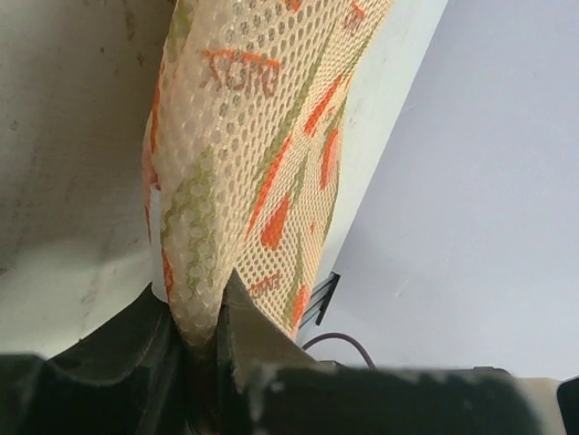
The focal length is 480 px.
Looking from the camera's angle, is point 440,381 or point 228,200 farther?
point 228,200

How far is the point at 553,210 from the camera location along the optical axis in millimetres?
688

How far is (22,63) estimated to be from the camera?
11.2 centimetres

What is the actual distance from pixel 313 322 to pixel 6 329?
26.22 inches

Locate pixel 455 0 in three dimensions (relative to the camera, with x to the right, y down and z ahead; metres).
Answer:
(0.228, -0.301, 0.702)

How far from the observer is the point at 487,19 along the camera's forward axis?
2.273ft

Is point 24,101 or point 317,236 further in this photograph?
point 317,236

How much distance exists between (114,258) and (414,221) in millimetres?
610

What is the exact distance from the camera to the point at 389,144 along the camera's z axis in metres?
0.742

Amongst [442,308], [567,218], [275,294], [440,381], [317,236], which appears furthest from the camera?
[442,308]

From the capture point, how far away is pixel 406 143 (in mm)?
736

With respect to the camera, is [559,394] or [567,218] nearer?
[559,394]

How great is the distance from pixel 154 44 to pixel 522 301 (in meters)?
0.682

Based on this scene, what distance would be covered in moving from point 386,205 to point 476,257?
14.4 centimetres

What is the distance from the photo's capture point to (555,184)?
685 millimetres

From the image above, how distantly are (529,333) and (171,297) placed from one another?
71.5cm

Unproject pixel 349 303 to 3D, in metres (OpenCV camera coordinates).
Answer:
(0.092, 0.137, 0.783)

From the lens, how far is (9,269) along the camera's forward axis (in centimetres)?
13.5

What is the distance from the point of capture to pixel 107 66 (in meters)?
0.140

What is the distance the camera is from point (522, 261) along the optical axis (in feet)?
2.309

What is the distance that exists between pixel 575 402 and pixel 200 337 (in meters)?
0.202

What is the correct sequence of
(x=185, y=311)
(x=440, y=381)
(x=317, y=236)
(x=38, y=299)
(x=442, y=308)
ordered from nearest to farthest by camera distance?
(x=440, y=381), (x=185, y=311), (x=38, y=299), (x=317, y=236), (x=442, y=308)

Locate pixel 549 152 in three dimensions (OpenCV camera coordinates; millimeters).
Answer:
(339, -86, 684)
